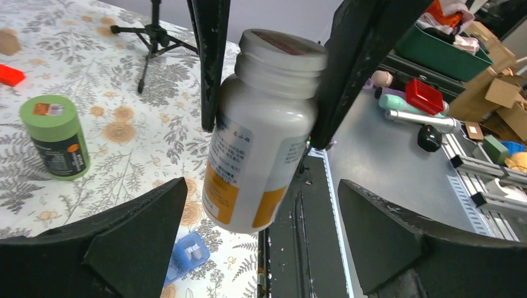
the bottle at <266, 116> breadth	4.3 centimetres
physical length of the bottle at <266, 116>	10.8 centimetres
